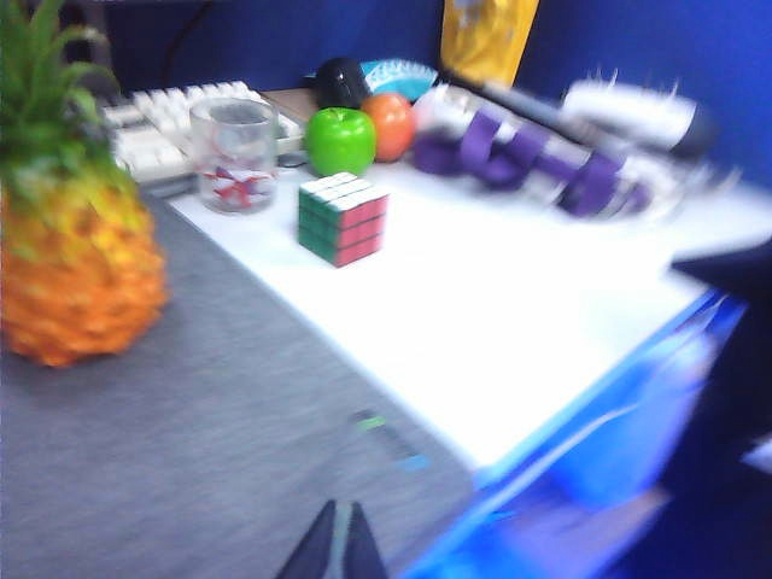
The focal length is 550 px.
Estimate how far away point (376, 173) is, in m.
0.645
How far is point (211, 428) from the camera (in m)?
0.287
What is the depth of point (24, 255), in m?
0.264
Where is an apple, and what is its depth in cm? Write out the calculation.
Location: (339, 133)
Edges: (305, 141), (375, 141)
Size in the image = 375 − 305 = 70 px
Actual size ≈ 7.6 cm
Distance = focal length × actual size / size in the image = 550 × 7.6 / 70 = 59.7 cm
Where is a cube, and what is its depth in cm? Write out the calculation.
Location: (341, 210)
Edges: (298, 219), (384, 219)
Size in the image = 384 − 298 = 86 px
Actual size ≈ 7.4 cm
Distance = focal length × actual size / size in the image = 550 × 7.4 / 86 = 47.3 cm
